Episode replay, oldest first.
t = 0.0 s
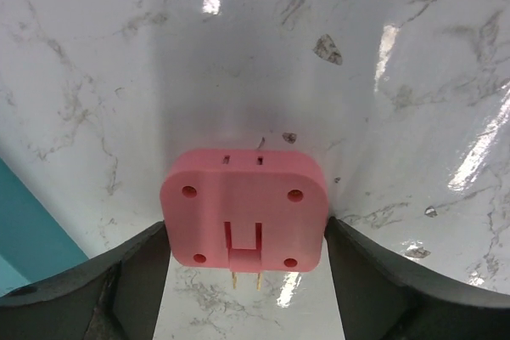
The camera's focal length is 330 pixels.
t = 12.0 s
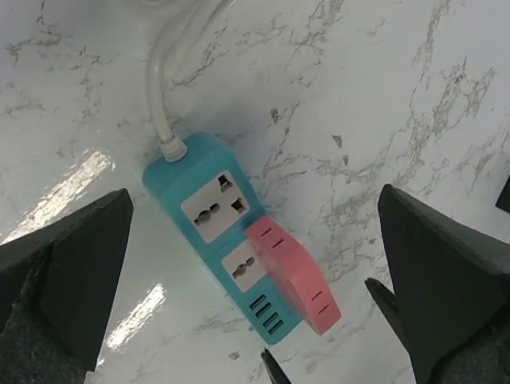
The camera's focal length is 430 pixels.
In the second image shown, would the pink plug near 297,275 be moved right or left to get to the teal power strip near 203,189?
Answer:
Left.
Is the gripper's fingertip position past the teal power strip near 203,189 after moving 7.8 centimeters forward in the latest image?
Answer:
Yep.
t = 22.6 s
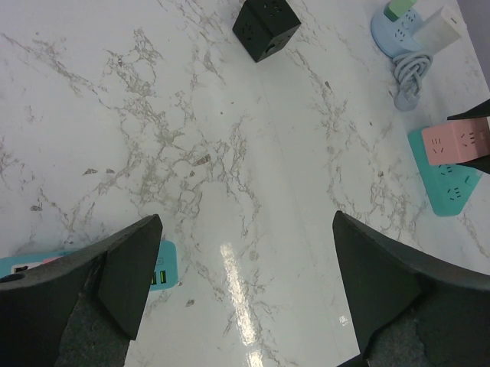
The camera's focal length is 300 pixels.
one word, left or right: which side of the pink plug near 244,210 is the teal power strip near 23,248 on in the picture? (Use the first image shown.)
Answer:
Left.
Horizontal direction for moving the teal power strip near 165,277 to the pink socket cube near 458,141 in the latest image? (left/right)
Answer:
Right.
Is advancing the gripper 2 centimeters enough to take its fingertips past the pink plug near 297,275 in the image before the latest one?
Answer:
Yep.
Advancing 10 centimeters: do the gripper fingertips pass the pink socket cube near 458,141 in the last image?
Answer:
Nope.
